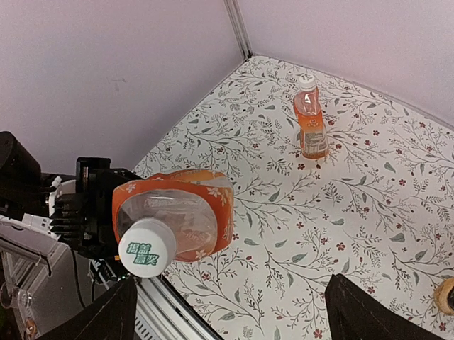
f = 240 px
### To get rid of the bottle @ (306, 105) with a single half-width crop, which side should I cut away, left or right?
right

### If you ran a tape measure from the lens to each object, which of the bottle @ (306, 105) or the white cap @ (147, 247) would give the larger reading?
the bottle

### From the viewpoint of someone looking back toward the camera, is the white cap @ (147, 247) right of the bottle @ (306, 105)?
yes

### If I slice the image with a vertical cut through the gripper, which piece, right or left, would not contain the white cap @ (147, 247)?
right

### Moving straight at a fixed speed, which of the white cap @ (147, 247) or the bottle @ (306, 105) would take the camera more seconds to touch?
the bottle

